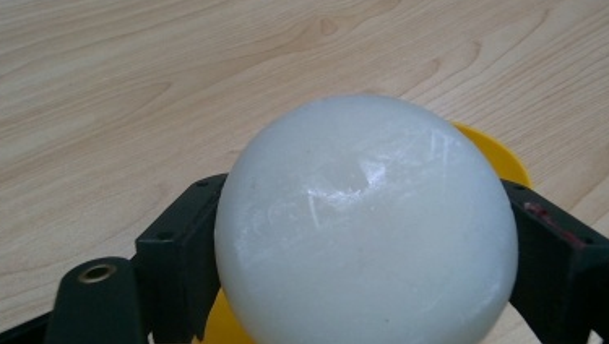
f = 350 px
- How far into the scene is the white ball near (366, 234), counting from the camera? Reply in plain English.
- The z-distance from the camera to the white ball near (366, 234) is 6.7 centimetres.
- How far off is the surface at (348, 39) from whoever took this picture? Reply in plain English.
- The camera is separated from the surface at (348, 39) by 22.5 centimetres.
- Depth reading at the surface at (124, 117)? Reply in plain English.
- The camera is separated from the surface at (124, 117) by 19.9 centimetres.
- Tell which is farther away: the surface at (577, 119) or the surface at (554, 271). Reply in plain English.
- Comparing the surface at (554, 271) and the surface at (577, 119), the more distant object is the surface at (577, 119).
